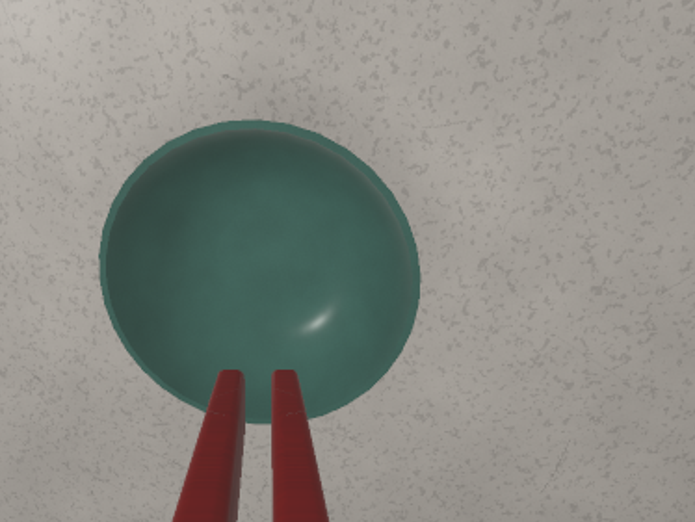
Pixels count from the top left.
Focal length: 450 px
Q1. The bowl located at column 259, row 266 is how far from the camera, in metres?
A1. Measured from the camera, the bowl located at column 259, row 266 is 0.218 m away.

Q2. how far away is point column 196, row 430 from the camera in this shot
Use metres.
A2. Looking through the camera, point column 196, row 430 is about 0.250 m away.

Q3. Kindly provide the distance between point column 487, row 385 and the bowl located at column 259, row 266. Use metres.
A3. The bowl located at column 259, row 266 lies at a distance from point column 487, row 385 of about 0.132 m.

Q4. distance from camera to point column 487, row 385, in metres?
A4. Measured from the camera, point column 487, row 385 is 0.247 m away.

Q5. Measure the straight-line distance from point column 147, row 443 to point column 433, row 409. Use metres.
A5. Straight-line distance, point column 147, row 443 to point column 433, row 409: 0.168 m.

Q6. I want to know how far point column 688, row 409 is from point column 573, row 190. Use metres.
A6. distance from point column 688, row 409 to point column 573, row 190 is roughly 0.130 m

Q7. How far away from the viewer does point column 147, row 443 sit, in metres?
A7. Point column 147, row 443 lies at roughly 0.252 m from the camera.

